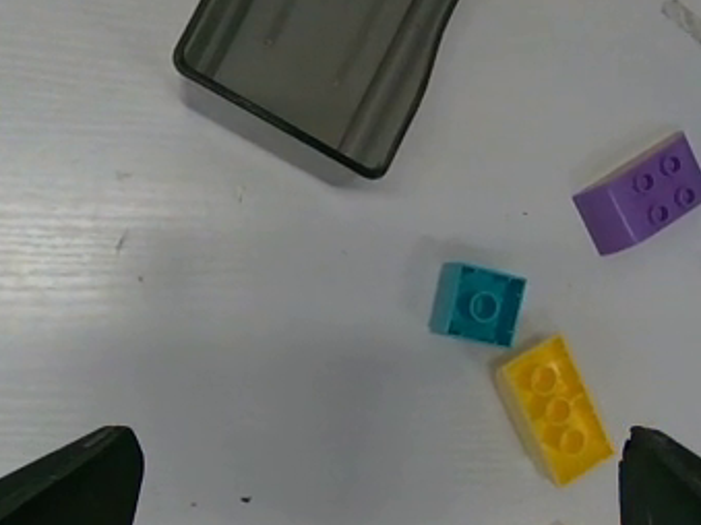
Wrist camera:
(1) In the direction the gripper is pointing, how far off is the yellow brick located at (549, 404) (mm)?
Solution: About 130 millimeters.
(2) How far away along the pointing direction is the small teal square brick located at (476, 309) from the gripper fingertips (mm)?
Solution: About 157 millimeters.
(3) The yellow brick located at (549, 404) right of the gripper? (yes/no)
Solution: Yes.
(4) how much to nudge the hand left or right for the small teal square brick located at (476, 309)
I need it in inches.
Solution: Right 1.7 inches.
